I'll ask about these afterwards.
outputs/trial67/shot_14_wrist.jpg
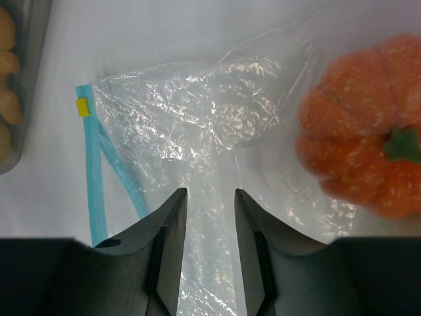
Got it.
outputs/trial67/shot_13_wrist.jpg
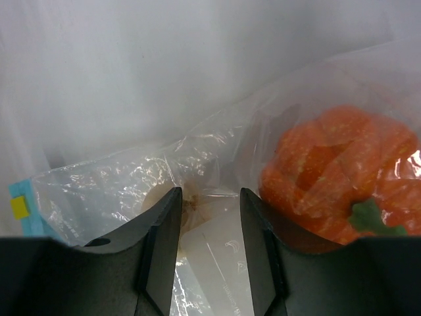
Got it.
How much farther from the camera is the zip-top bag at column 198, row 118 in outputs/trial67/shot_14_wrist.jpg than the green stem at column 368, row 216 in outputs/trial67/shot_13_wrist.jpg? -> 93 millimeters
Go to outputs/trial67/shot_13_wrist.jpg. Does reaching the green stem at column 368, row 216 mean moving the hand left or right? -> right
